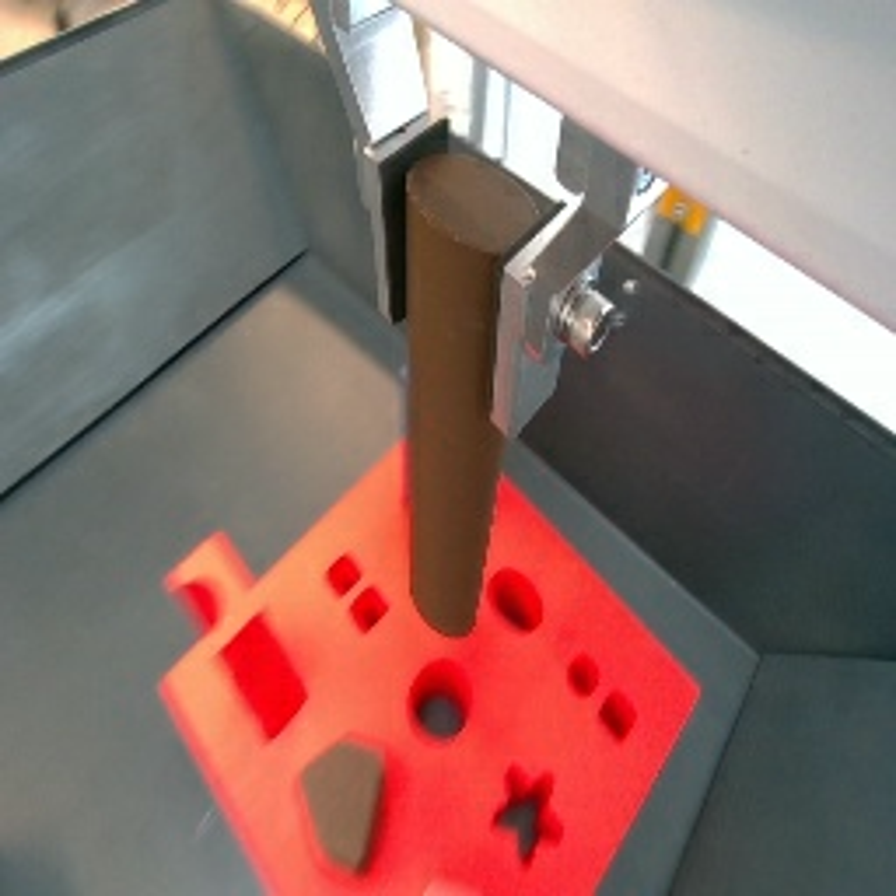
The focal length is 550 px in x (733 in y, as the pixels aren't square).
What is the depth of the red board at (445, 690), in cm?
30.8
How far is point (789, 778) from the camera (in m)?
0.32
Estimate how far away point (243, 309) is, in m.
0.53
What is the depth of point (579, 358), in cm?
40.5
